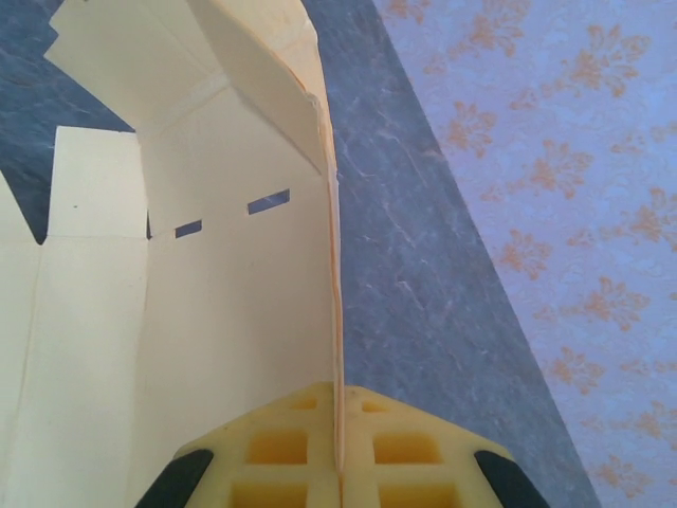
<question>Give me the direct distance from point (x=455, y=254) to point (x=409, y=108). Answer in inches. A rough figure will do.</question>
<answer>Around 6 inches.</answer>
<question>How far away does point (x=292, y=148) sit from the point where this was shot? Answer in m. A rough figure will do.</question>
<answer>0.12 metres or so.</answer>
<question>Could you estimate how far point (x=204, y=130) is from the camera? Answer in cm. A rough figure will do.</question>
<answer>14 centimetres or so.</answer>
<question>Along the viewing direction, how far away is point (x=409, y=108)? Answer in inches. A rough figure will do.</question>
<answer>Point (x=409, y=108) sits about 16 inches away.</answer>
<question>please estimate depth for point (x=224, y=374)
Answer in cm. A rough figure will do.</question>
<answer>Maybe 13 centimetres.</answer>
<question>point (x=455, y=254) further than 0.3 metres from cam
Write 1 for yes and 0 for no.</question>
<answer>1</answer>
